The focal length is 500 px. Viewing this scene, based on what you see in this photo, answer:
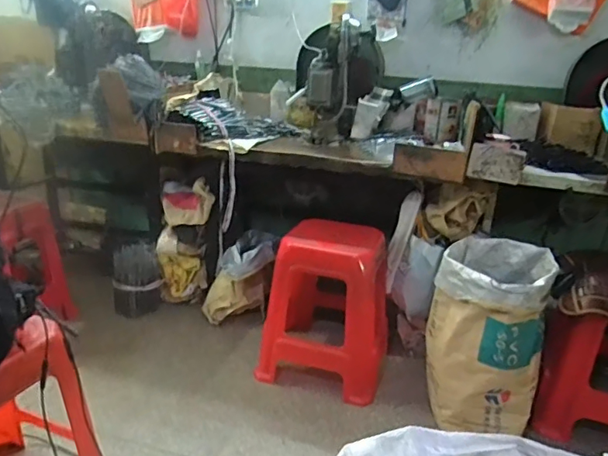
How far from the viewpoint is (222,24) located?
7.409ft

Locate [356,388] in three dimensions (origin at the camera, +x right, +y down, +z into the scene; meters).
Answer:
(0.167, 0.511, 1.581)

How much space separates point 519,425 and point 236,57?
1828 mm

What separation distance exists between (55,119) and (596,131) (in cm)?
205.2

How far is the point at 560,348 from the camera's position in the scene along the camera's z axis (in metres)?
1.479

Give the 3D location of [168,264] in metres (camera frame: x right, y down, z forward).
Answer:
(-0.573, 0.153, 2.100)

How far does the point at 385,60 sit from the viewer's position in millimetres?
2113

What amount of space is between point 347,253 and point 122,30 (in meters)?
1.540

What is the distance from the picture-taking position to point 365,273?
156.4 centimetres

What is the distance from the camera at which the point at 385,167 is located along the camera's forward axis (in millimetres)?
1545

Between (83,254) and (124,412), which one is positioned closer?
(124,412)

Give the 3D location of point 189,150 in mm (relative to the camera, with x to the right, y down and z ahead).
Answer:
(-415, -280, 1796)

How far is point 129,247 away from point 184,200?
296 mm

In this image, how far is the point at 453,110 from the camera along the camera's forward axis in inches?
75.92

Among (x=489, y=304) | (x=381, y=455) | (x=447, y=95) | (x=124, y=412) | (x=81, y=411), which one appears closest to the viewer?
(x=381, y=455)

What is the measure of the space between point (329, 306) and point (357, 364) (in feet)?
1.261

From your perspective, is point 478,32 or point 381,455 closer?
point 381,455

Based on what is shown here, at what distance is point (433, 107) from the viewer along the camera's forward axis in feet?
6.609

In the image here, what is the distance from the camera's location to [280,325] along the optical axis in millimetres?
1614

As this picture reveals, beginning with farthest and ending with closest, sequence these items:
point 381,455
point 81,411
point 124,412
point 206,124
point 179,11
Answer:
1. point 179,11
2. point 206,124
3. point 124,412
4. point 81,411
5. point 381,455

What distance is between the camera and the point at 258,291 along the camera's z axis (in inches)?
80.98

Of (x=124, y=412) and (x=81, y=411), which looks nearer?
(x=81, y=411)

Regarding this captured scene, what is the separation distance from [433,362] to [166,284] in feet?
3.813
